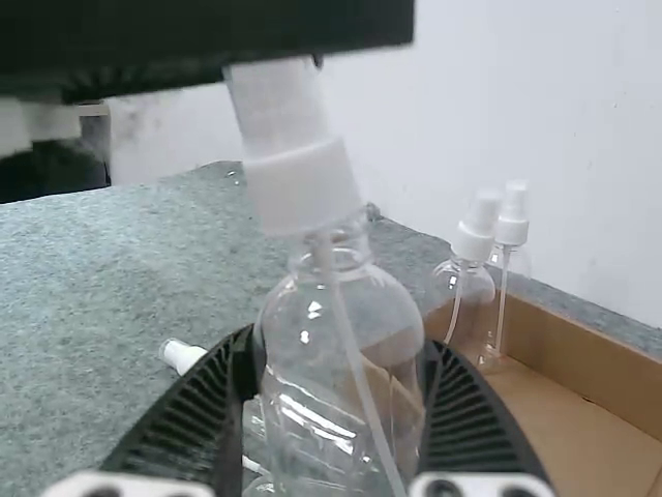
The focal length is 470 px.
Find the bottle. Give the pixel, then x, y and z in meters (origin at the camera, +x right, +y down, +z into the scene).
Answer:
[333,312], at (-0.002, 0.015, 0.112)

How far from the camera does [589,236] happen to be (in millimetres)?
463

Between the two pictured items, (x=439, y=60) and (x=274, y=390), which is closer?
(x=274, y=390)

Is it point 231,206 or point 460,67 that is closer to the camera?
point 460,67

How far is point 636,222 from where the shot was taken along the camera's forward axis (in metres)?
0.429

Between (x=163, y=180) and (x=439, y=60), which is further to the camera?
(x=163, y=180)

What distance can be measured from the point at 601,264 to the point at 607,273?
0.011 m

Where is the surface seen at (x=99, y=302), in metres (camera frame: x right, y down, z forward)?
(-0.205, 0.046, 0.398)

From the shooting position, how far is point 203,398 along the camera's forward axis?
0.329ft

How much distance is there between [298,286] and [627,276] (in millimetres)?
438

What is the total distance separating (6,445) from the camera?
0.264m

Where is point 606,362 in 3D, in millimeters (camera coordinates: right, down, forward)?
(182, 78, 321)

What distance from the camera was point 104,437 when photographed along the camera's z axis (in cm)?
27.6

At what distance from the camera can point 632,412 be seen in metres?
0.317

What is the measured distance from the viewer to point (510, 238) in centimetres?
31.2

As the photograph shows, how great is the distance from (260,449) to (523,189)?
0.233m

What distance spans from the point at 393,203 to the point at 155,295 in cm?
33.2

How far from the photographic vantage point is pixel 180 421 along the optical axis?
3.67 inches
